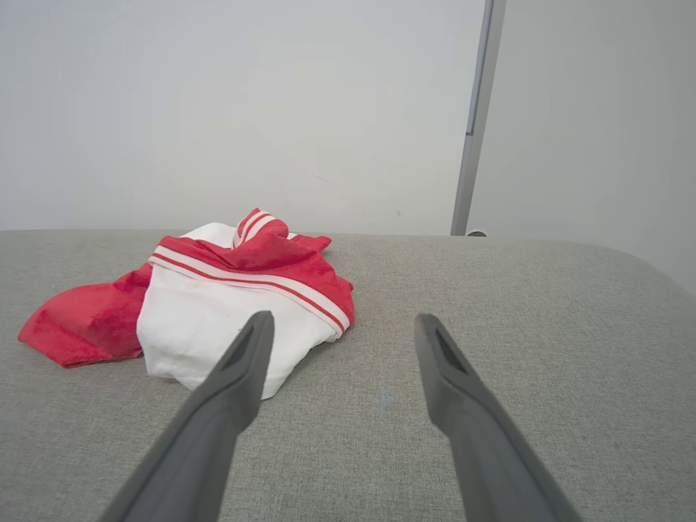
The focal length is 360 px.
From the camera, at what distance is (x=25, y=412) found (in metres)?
0.225

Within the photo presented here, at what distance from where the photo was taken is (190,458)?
0.059 metres

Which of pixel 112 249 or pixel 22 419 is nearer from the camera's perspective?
pixel 22 419

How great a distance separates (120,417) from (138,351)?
2.12 inches

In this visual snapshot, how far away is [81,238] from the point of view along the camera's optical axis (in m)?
0.478

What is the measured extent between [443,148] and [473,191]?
0.110 meters

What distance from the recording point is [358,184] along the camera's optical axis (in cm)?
66.4

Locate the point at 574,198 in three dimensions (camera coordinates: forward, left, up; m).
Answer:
(0.681, -0.425, 0.118)

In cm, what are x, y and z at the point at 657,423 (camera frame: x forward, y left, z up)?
(21.8, -20.0, -10.4)

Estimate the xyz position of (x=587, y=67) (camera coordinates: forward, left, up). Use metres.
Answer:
(0.581, -0.380, 0.308)

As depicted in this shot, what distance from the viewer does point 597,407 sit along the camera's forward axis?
0.751 feet

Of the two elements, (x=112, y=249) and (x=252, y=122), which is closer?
(x=112, y=249)

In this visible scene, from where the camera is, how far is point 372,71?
0.583 meters

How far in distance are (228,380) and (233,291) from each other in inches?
7.55

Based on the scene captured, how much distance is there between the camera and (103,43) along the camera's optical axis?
0.590m

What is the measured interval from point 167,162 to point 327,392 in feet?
2.007

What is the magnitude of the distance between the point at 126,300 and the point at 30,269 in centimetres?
25.3

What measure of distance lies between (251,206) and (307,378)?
515mm

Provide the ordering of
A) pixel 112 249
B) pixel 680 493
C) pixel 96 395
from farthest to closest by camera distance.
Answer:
pixel 112 249, pixel 96 395, pixel 680 493

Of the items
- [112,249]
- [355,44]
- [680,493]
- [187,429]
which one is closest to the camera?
[187,429]

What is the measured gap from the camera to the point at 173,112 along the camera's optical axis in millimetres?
634

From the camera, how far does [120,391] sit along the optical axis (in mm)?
239

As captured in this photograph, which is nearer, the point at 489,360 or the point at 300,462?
the point at 300,462
